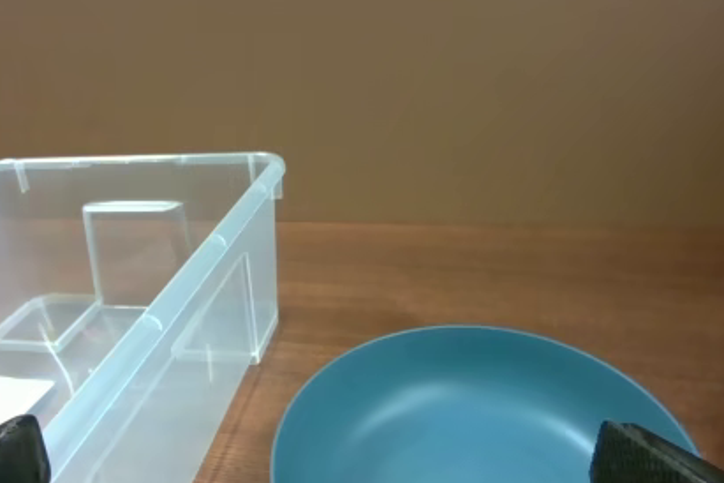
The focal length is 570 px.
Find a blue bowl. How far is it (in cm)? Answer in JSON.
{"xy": [439, 429], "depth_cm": 35.0}
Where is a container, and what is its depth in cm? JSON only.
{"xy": [64, 279], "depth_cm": 52.0}
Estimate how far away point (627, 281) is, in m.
0.49
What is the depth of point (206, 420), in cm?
33.9
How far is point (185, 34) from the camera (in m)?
0.59
